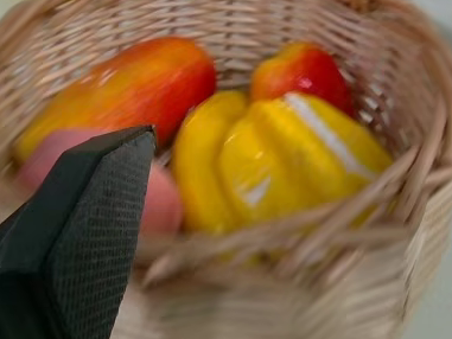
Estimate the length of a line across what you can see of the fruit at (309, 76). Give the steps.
Actual span ≈ 4.6 cm
Opposite edges: (258, 68), (345, 82)
Apparent span = √((345 - 258)² + (82 - 68)²) = 88 px
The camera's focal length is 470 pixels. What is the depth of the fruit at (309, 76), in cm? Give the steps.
Distance = focal length · actual span / apparent span = 470 · 4.6 / 88 = 24.6 cm
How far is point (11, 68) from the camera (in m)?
0.209
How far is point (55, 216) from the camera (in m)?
0.065
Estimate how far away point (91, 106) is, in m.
0.217
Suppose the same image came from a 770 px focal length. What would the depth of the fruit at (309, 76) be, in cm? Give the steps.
Distance = focal length · actual span / apparent span = 770 · 4.6 / 88 = 40.2 cm
